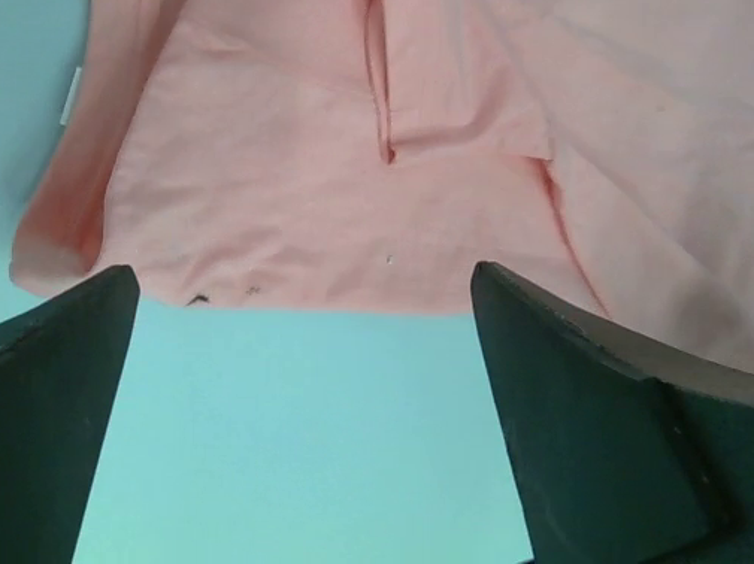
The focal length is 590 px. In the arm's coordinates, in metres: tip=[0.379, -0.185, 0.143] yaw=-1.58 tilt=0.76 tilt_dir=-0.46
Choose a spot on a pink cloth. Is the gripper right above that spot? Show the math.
Pink cloth: at (381, 70)
Where the gripper would land: (199, 197)
Error right in the picture ≈ 0.092 m
Error up in the picture ≈ 0.055 m
Picture right, in the arm's axes = (cos(yaw), sin(yaw)) = (cos(-1.58), sin(-1.58)) = (-0.009, -1.000)
Picture up, in the arm's axes = (-sin(yaw), cos(yaw)) = (1.000, -0.009)
Move = error right × picture right + error up × picture up = 0.092 × (-0.009, -1.000) + 0.055 × (1.000, -0.009) = (0.054, -0.092) m
New position = tip + move = (0.379, -0.185) + (0.054, -0.092) = (0.433, -0.277) m
Length of the move = √(0.054² + (-0.092)²) = 0.107 m
Lined up (within 0.02 m)? 0.107 ≥ 0.02, so no
